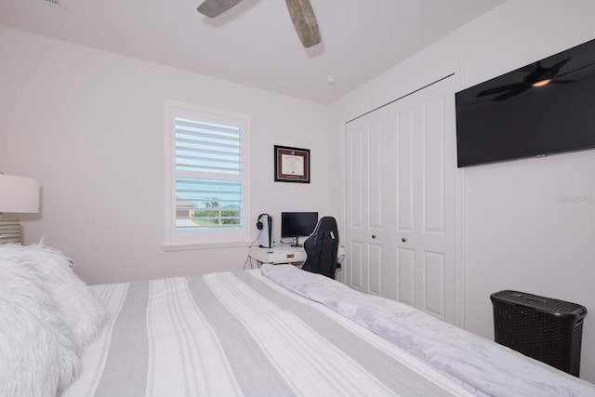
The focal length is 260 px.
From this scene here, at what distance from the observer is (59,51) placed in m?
2.24

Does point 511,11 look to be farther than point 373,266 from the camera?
No

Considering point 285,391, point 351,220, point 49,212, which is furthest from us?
point 351,220

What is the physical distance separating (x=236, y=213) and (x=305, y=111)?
165 cm

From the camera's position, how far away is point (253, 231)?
10.1 feet

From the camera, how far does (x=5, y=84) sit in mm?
2066

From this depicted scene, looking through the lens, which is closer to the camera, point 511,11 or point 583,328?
point 583,328

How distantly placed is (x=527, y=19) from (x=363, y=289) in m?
2.74

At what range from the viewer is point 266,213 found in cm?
314

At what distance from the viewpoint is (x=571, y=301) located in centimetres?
154

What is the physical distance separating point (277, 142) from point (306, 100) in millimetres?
759

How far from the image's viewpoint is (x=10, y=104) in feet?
6.82

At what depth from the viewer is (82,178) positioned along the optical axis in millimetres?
2289

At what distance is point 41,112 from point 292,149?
94.3 inches

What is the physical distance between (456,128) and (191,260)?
277 centimetres

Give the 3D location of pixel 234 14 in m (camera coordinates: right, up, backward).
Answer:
(-0.47, 1.39, -1.96)

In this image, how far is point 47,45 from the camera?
2.20 meters

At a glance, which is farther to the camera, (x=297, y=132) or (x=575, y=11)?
(x=297, y=132)

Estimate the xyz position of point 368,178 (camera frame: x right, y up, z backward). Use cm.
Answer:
(82, 24, -301)

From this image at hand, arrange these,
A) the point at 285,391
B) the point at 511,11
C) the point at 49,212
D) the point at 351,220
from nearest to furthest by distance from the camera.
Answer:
the point at 285,391
the point at 511,11
the point at 49,212
the point at 351,220

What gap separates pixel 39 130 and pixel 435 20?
3.34 meters

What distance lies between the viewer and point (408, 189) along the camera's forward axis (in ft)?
8.35

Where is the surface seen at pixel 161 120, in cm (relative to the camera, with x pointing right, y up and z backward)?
(-137, 79, -262)
